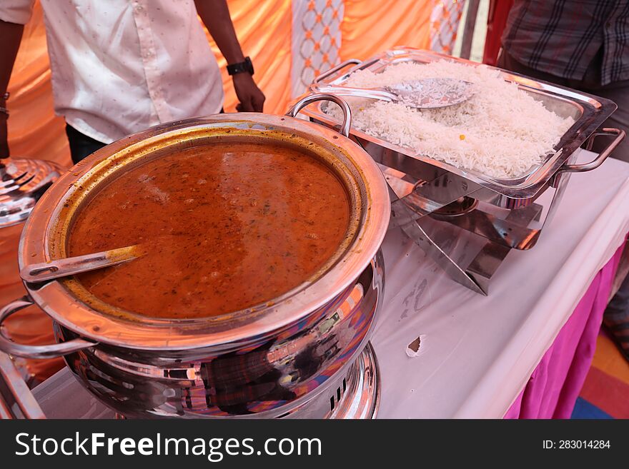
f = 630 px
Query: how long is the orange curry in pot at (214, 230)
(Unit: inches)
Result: 13.2 inches
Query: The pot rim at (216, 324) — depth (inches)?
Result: 24.4 inches
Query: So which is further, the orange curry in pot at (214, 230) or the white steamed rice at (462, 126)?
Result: The white steamed rice
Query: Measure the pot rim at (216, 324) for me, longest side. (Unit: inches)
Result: 15.3 inches
